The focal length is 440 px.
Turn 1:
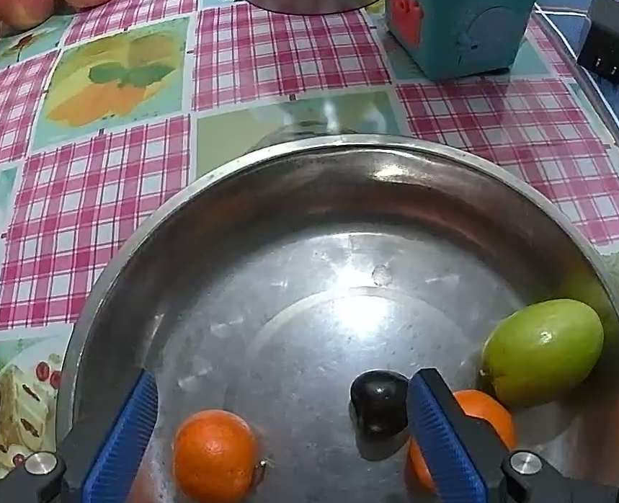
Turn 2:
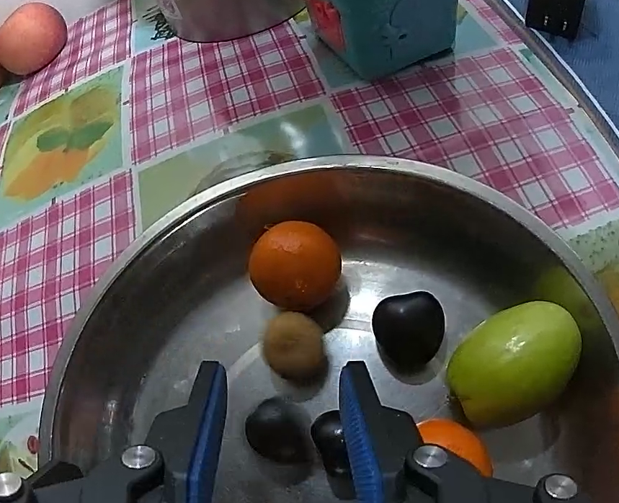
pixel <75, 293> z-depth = 21.7 centimetres
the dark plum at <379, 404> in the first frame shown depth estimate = 15.4 centimetres
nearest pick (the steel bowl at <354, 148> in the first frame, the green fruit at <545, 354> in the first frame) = the green fruit
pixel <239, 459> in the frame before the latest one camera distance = 13.9 centimetres
